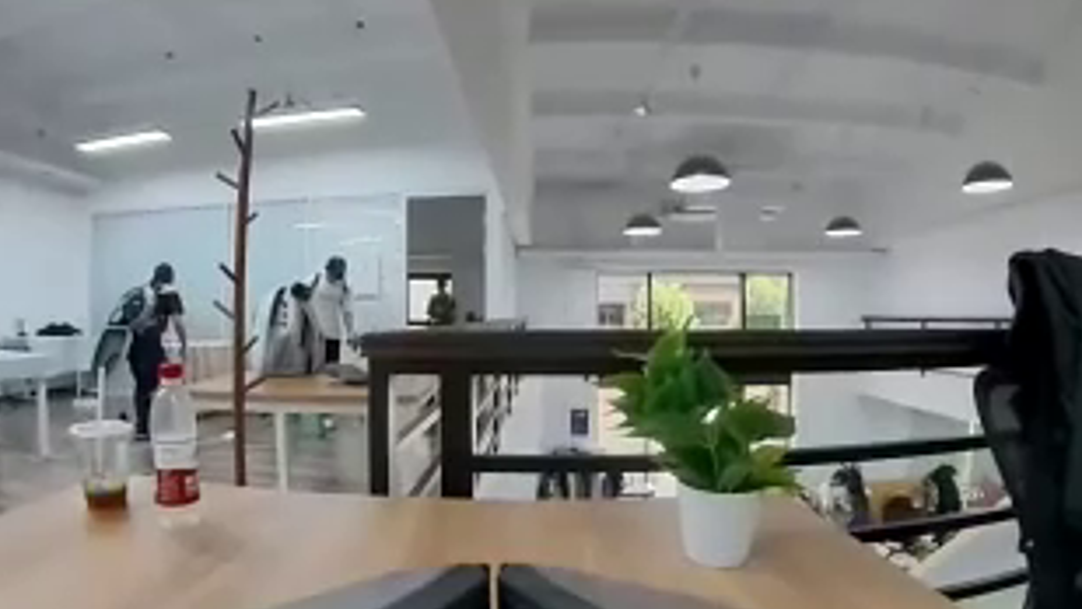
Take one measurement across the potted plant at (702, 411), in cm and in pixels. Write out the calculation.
True size: about 24.1 cm
Edge pixels: (665, 335), (755, 521)
Size in pixels = sqrt((755 - 665)^2 + (521 - 335)^2) = 207 px
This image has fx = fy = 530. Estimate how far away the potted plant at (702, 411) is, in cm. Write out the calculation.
Depth = focal length * true size / size in pixels = 530 * 24.1 / 207 = 61.7 cm
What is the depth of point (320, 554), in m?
0.619
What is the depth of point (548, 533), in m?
0.708
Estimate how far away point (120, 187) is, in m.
6.036
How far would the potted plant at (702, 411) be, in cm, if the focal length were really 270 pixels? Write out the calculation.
Depth = focal length * true size / size in pixels = 270 * 24.1 / 207 = 31.4 cm
